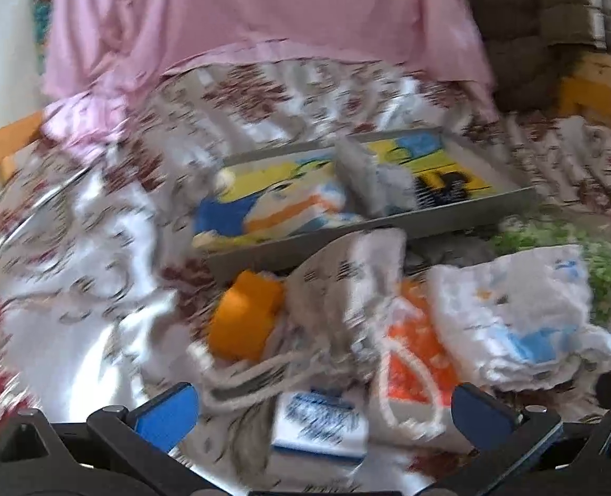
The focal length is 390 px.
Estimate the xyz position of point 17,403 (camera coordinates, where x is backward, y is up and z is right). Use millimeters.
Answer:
(-172, -85, -172)

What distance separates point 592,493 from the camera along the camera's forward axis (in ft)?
0.149

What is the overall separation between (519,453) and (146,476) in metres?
0.077

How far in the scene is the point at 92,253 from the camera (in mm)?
333

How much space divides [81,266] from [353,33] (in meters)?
0.937

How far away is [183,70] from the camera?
74.6 cm

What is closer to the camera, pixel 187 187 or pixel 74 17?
pixel 187 187

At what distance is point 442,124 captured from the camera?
0.663 metres

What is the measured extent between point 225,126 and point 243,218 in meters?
0.256

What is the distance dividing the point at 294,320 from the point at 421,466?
132 mm

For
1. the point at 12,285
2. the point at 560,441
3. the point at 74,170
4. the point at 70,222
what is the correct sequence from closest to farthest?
the point at 560,441 → the point at 12,285 → the point at 70,222 → the point at 74,170

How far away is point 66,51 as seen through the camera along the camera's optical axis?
2.784ft

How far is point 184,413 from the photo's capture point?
0.403 ft

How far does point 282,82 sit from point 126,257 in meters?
0.491

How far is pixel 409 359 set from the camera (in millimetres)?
217

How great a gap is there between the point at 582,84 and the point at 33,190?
996mm

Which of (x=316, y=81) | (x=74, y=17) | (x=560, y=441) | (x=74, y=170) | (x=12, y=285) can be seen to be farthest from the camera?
(x=74, y=17)

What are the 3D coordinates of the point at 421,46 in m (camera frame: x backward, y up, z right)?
(-0.842, 0.498, 0.273)

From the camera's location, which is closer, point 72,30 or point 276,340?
point 276,340

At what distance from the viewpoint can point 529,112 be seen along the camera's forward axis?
728 millimetres

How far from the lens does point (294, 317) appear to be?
0.274 meters

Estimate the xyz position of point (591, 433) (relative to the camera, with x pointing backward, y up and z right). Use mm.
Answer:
(-67, -42, 68)
